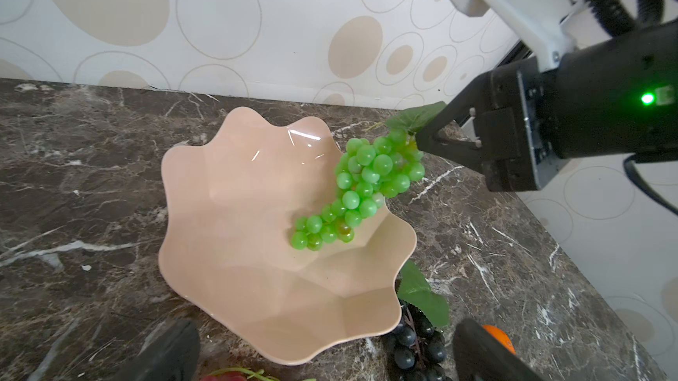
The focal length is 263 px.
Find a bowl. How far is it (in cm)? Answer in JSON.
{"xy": [237, 243], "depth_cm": 26.2}
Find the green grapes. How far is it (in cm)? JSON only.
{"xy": [359, 191], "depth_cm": 26.7}
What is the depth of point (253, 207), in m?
0.299
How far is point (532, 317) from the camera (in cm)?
39.0
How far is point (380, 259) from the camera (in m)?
0.287
